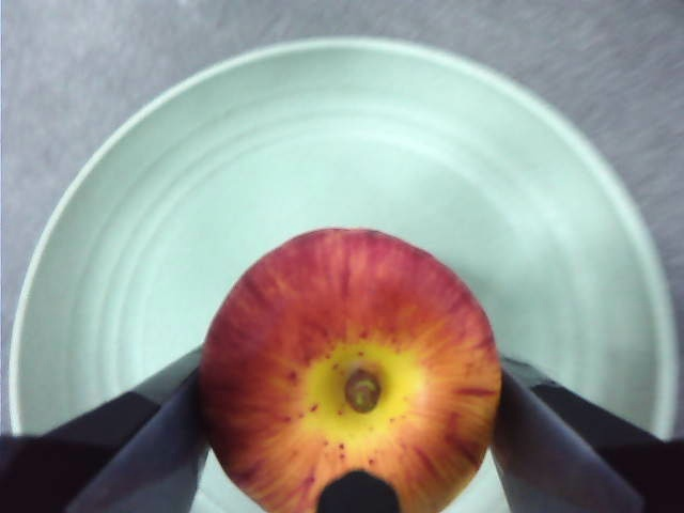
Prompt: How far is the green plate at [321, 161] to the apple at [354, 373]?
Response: About 11.4 cm, straight-line.

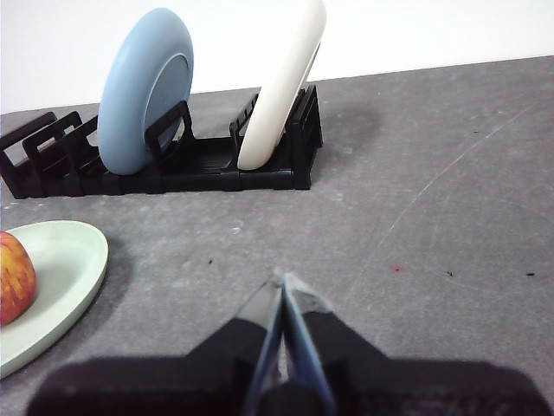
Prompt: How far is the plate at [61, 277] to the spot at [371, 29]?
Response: About 61.0 cm, straight-line.

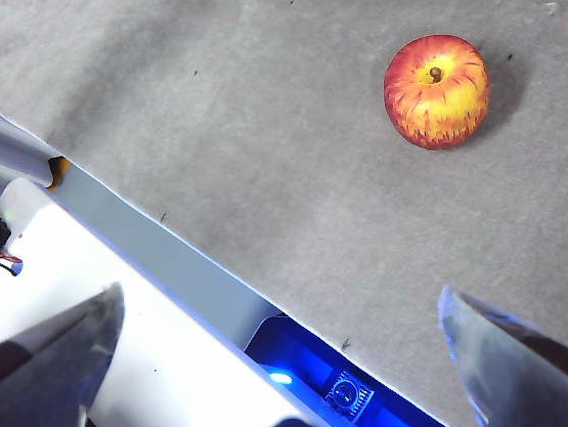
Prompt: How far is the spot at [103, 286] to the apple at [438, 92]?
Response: About 35.3 cm, straight-line.

